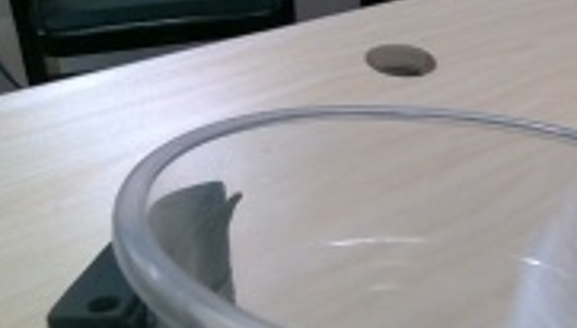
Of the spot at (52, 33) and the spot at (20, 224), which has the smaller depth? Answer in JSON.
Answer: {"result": "spot at (20, 224)"}
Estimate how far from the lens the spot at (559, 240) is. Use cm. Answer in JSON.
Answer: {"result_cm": 13.6}
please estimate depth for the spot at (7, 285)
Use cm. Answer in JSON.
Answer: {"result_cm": 30.1}
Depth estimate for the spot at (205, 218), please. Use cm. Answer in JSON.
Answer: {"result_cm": 10.5}
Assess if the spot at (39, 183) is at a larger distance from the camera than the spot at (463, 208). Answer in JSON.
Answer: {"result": true}
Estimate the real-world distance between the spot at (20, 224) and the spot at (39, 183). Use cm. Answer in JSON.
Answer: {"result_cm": 3.1}
